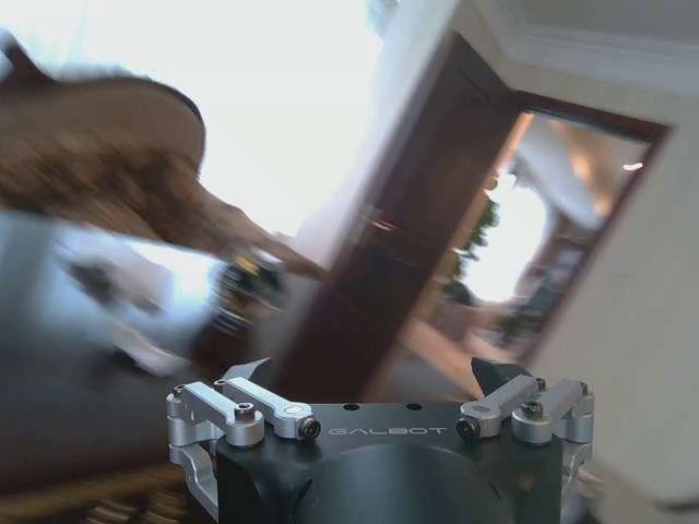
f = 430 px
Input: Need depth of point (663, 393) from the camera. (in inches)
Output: 88.7 inches
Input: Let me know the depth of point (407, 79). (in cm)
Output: 239.0 centimeters
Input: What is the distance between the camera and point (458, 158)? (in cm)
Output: 233.0 centimeters
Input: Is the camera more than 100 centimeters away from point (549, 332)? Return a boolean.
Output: true
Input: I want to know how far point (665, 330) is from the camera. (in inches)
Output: 88.7 inches
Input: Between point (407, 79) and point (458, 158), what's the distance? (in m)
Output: 0.534 meters
